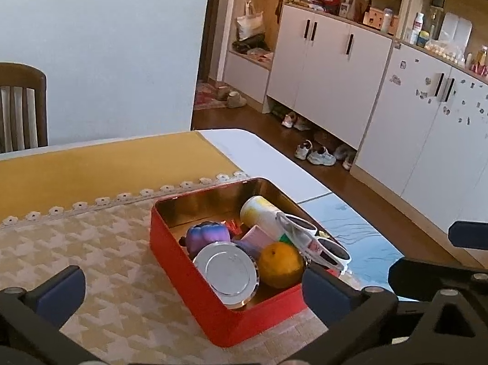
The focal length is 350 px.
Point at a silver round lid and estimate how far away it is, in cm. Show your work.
Position in the image: (224, 265)
Edges: (209, 243), (249, 298)
Size in the image = √((249 - 209)² + (298 - 243)²) = 68 px
Real size ≈ 7.1 cm
Depth = focal length · real size / size in the image = 350 · 7.1 / 68 = 36.5 cm
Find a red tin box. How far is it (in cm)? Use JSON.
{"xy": [226, 327], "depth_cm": 30.2}
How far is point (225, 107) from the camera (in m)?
2.896
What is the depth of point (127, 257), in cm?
40.9
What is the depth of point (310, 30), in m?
2.162
